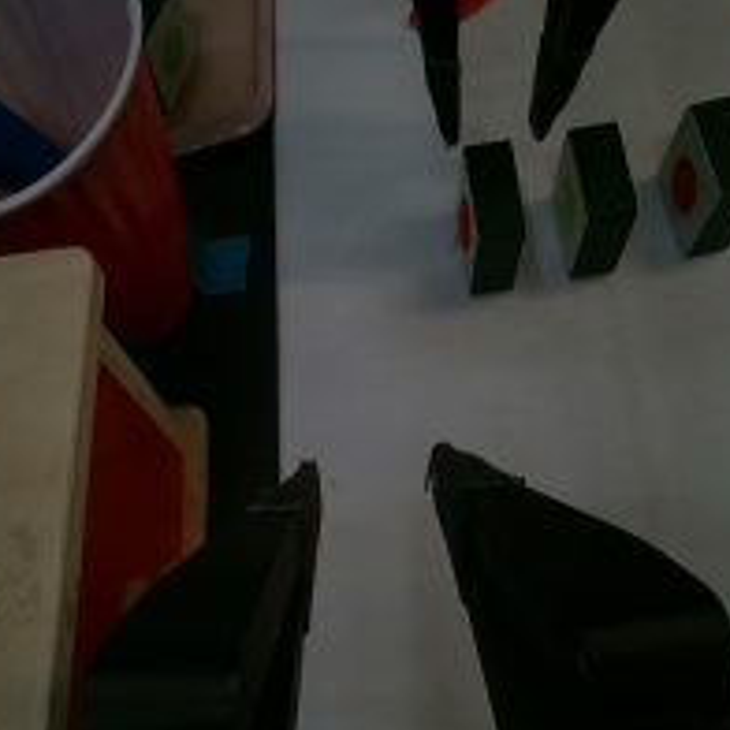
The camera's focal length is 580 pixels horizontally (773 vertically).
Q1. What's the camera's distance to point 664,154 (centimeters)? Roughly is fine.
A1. Its depth is about 24cm.

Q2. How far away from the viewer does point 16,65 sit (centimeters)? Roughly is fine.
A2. Looks like 20cm.

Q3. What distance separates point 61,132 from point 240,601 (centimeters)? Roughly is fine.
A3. 19cm

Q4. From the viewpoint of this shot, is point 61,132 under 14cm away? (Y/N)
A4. N

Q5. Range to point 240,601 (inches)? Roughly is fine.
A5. 3in or so.

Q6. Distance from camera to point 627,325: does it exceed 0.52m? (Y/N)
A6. N

